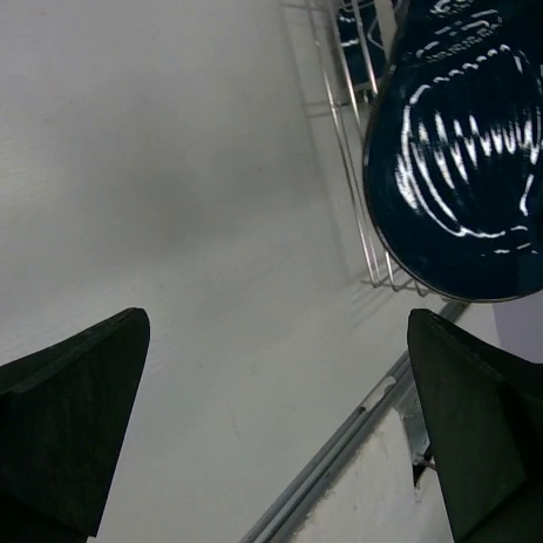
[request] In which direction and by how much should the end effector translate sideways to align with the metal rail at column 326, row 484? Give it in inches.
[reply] right: 1.5
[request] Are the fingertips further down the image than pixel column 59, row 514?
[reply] no
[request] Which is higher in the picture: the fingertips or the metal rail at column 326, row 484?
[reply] the fingertips
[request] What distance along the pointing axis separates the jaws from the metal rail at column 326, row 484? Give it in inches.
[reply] 1.3
